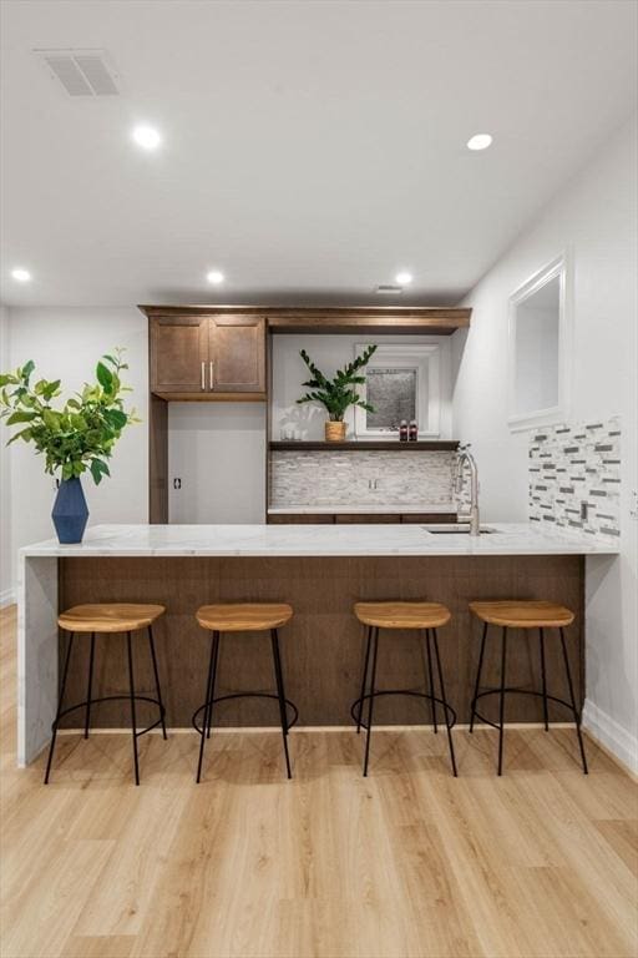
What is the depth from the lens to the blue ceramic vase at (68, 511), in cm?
244.1
